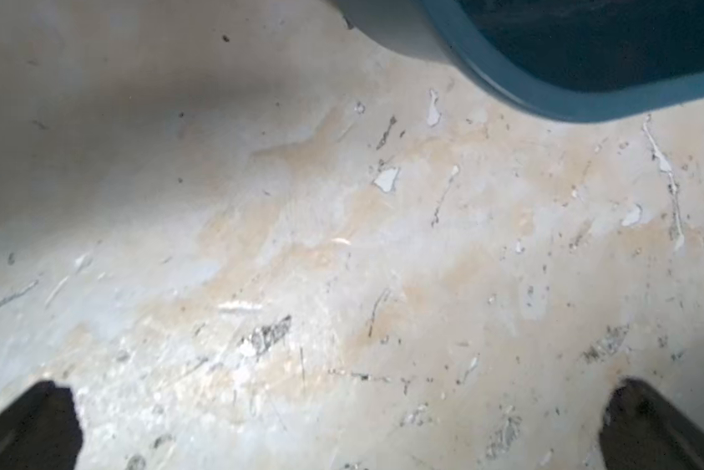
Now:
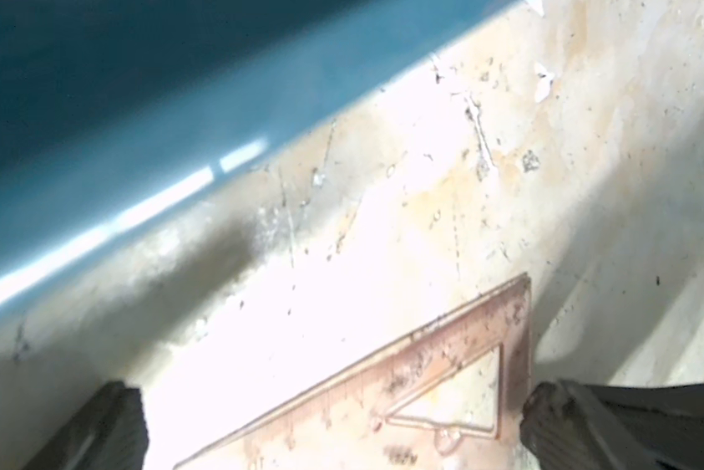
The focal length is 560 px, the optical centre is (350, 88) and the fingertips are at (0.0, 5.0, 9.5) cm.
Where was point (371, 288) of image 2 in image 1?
[590, 277]
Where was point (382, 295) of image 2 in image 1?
[596, 286]
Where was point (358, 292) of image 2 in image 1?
[583, 276]
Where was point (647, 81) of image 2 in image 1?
out of view
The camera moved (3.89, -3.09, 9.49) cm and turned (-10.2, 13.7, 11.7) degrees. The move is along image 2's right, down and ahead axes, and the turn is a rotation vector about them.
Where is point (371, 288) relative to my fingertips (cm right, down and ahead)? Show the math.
Same point in image 1: (590, 277)
Lens distortion: small
Without the rotation = (590, 277) rotated by (10.2, -13.7, -11.7) degrees = (458, 128)
Shift in y = 128 - 288 = -160 px
Pixels from centre = 128 - 88 = 40 px
Depth = (focal length * move down - pixels from centre * move ahead) / shift = (560 * (-3.09) - 40 * 9.49) / (-160) = (-1730.4 - 379.6) / (-160) = -2110 / (-160) = 13.2 cm
Right of the camera ≈ 0.5 cm
Down from the camera ≈ 4.4 cm
From the fingertips = (right, down, depth) - fingertips = (0.5, 4.4, 13.2) - (0.0, 5.0, 9.5) = (0.5, -0.6, 3.7) cm
Between the fingers? no
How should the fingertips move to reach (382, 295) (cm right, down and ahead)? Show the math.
Same point in image 1: (596, 286)
Lens distortion: small
Without the rotation = (596, 286) rotated by (10.2, -13.7, -11.7) degrees = (464, 135)
Shift in y = 135 - 295 = -160 px
Pixels from centre = 135 - 88 = 47 px
Depth = (focal length * move down - pixels from centre * move ahead) / shift = (560 * (-3.09) - 47 * 9.49) / (-160) = (-1730.4 - 446.03) / (-160) = -2176.43 / (-160) = 13.6 cm
Right of the camera ≈ 0.8 cm
Down from the camera ≈ 4.7 cm
From the fingertips = (right, down, depth) - fingertips = (0.8, 4.7, 13.6) - (0.0, 5.0, 9.5) = (0.8, -0.3, 4.1) cm
Between the fingers? no
